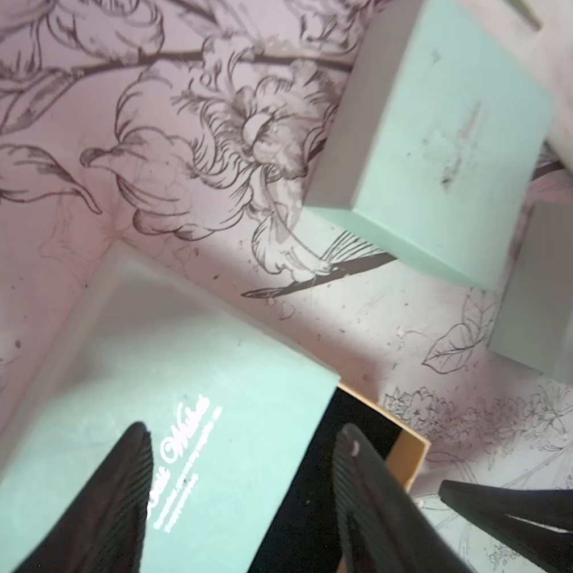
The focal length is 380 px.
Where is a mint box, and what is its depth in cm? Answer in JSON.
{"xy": [443, 117], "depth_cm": 15.5}
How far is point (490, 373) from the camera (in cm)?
23.6
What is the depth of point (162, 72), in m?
0.146
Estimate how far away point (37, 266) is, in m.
0.134
